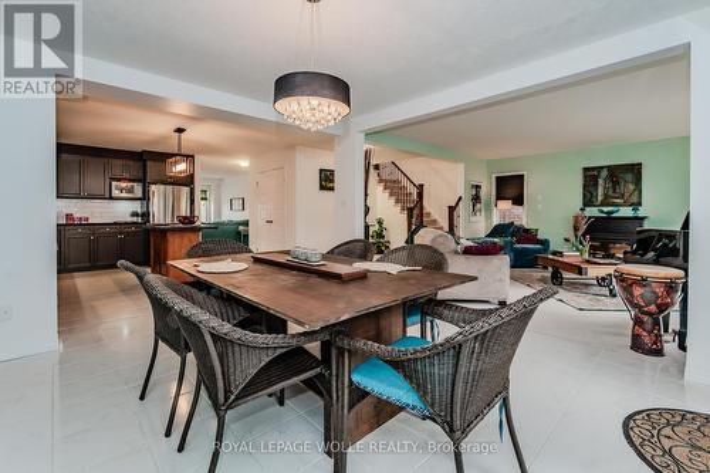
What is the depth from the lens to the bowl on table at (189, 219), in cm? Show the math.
Edges: (176, 220), (198, 219)
Real size parallel to the image plane ≈ 37.9 cm
Apparent size = √((198 − 176)² + (220 − 219)²) = 22 px
Focal length ≈ 340 px
Depth = focal length × real size / apparent size = 340 × 37.9 / 22 = 585.7 cm
